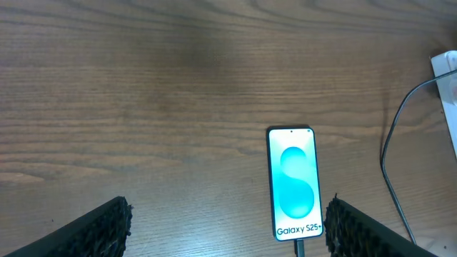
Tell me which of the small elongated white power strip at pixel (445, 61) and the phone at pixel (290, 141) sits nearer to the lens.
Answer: It looks like the phone is nearer.
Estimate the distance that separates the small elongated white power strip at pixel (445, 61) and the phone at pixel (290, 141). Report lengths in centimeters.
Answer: Best guess: 34.7 cm.
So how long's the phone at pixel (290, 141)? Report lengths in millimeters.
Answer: Probably 157 mm.
